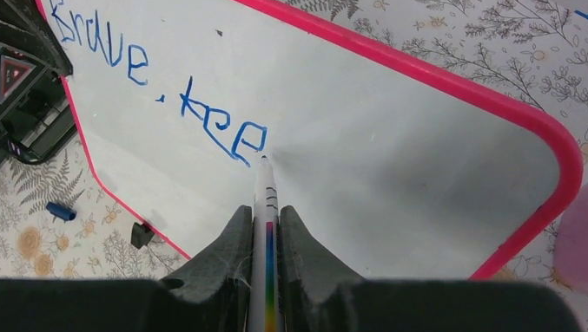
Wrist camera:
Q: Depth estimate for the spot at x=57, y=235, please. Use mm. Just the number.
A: 451
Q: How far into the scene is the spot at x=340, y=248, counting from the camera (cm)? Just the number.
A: 22.1
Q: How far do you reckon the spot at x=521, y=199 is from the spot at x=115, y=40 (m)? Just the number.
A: 0.243
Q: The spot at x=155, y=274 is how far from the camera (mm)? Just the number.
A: 405
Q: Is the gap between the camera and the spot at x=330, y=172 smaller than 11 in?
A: Yes.
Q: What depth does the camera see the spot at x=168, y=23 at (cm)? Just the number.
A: 20.2
